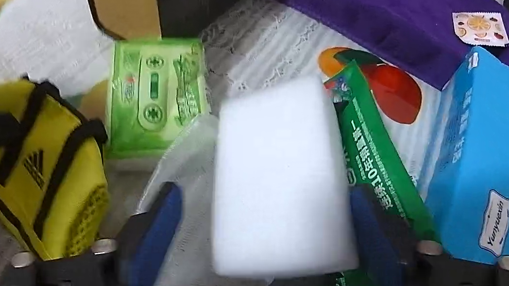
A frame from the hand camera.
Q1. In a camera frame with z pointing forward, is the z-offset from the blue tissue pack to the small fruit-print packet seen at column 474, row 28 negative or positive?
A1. positive

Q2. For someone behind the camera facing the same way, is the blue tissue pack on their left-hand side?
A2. no

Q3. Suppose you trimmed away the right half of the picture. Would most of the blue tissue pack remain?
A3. no

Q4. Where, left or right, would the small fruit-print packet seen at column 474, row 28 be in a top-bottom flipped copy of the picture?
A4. right

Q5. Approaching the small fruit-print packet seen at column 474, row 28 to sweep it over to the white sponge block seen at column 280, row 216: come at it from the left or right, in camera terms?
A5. right

